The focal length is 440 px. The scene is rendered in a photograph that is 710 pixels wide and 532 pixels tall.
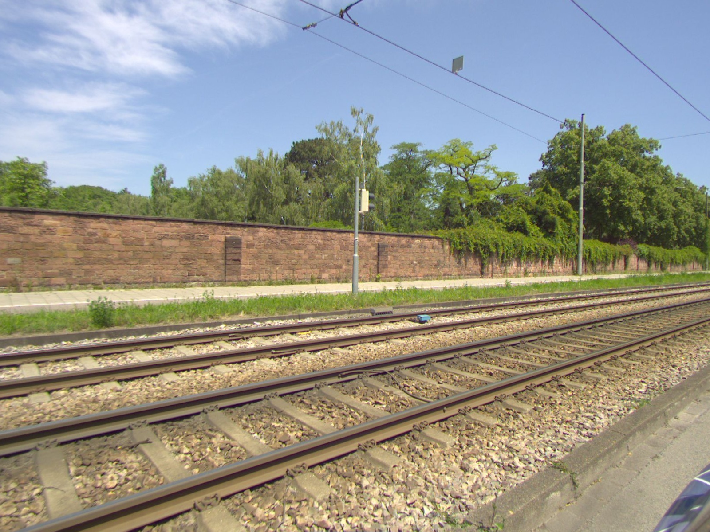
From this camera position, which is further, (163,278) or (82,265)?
(163,278)

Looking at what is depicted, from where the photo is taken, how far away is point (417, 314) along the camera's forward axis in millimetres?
10393

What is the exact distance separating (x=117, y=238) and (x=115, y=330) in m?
6.26

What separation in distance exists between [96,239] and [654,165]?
58.7m

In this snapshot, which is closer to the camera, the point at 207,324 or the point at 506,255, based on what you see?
the point at 207,324

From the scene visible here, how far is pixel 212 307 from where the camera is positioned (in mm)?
8847

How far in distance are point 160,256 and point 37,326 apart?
6.61 m

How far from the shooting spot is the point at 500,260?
2537cm

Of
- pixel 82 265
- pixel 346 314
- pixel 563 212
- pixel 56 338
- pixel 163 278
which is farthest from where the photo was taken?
pixel 563 212

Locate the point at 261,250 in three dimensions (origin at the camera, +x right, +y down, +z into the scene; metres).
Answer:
(-3.28, -0.53, 15.41)

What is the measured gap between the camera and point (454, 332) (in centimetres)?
883

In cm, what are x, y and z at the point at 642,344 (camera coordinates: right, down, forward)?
(497, 130, 764)

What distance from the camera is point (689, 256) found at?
59524mm

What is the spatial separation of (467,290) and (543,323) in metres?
4.02

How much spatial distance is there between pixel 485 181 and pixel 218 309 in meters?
40.9

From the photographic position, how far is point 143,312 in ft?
26.6

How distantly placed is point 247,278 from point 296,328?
7101 millimetres

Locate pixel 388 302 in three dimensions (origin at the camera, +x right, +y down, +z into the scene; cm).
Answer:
(89, 93, 1156)

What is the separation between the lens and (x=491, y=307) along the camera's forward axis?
12.8 meters

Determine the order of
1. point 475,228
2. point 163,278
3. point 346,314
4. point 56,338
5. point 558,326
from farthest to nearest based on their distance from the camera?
point 475,228
point 163,278
point 346,314
point 558,326
point 56,338

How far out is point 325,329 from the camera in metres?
8.88

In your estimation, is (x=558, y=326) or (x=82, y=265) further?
(x=82, y=265)

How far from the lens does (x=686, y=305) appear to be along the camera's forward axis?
47.6 ft
